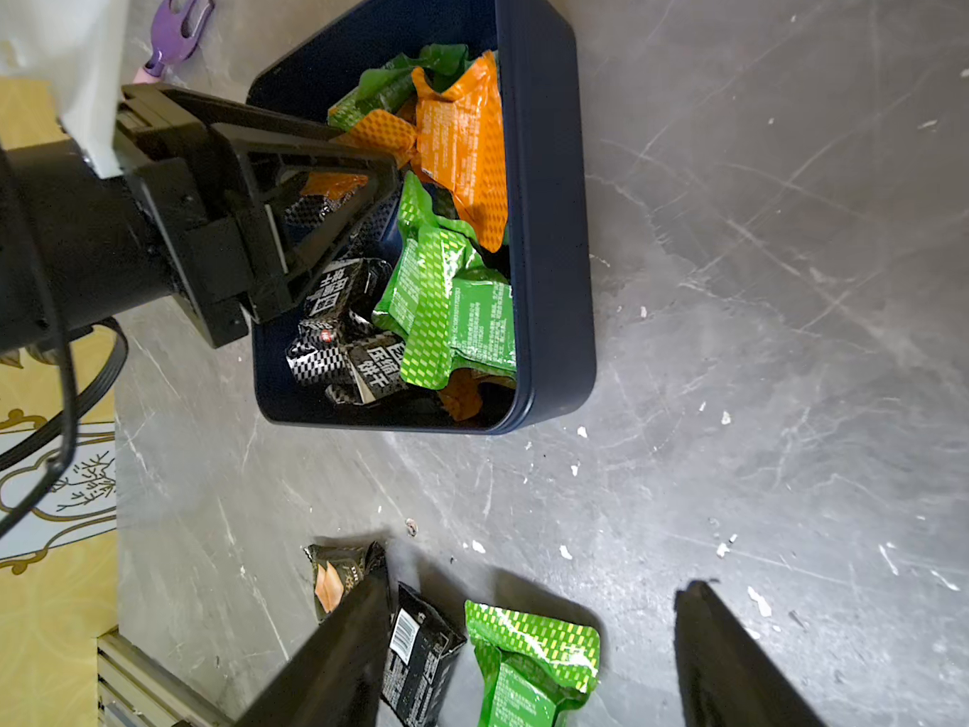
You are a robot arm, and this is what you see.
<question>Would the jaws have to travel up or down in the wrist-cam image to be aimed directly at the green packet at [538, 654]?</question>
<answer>I'd say down.</answer>
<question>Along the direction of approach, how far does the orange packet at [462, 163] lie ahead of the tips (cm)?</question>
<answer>15.3 cm ahead.</answer>
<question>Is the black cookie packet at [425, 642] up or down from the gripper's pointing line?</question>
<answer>You'd move down.</answer>
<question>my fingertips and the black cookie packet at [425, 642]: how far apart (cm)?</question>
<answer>About 19.8 cm straight-line.</answer>
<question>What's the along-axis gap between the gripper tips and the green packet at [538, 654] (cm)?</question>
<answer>Looks like 7.6 cm.</answer>
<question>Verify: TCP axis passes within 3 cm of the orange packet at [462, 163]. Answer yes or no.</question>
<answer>no</answer>
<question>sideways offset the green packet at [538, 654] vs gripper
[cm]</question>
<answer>My estimate is 0.8 cm to the right.</answer>
